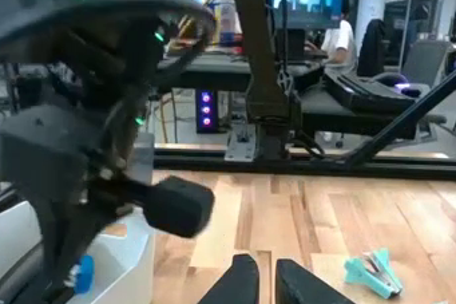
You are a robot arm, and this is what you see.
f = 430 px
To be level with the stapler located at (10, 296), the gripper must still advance 8 in.
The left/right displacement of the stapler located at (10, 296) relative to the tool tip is 7 in left.
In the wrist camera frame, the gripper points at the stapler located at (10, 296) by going down.
